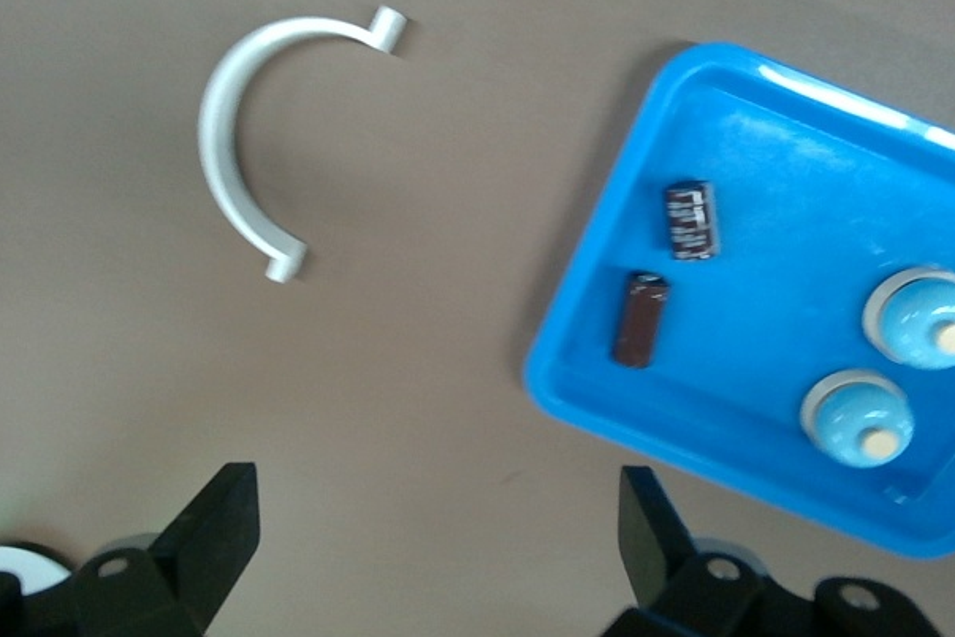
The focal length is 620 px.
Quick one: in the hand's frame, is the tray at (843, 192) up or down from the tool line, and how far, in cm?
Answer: 9 cm up.
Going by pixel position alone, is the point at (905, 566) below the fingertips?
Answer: Yes.
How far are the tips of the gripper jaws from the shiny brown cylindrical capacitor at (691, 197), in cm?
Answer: 27 cm.
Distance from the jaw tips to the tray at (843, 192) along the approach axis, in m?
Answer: 0.23 m.
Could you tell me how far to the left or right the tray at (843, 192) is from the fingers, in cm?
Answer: 24 cm right.
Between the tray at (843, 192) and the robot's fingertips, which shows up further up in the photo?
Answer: The tray at (843, 192).
